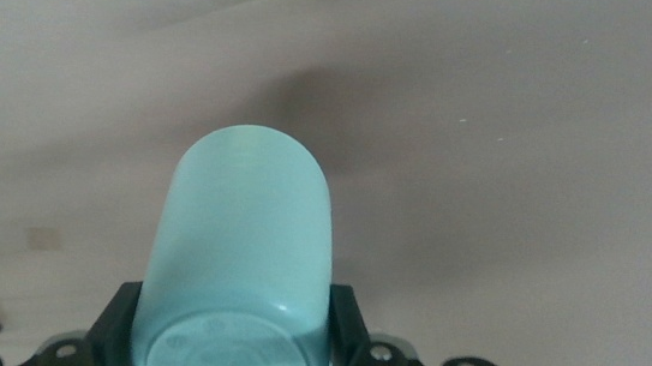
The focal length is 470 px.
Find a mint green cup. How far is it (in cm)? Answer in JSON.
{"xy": [232, 339], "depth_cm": 12.5}
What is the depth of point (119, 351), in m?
0.128
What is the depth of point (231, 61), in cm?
32.9
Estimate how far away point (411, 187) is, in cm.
35.9
